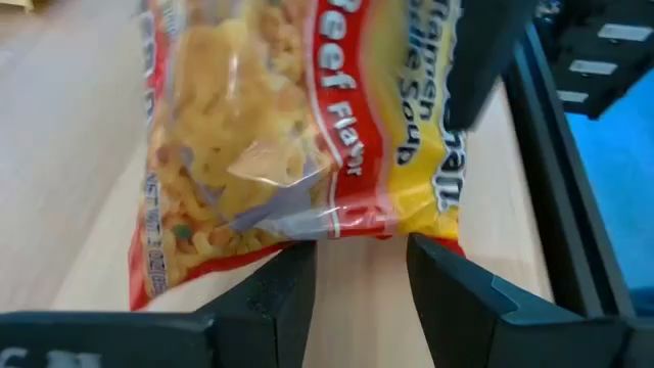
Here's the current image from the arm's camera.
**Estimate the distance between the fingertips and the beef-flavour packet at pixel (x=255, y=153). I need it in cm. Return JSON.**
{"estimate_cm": 4.7}

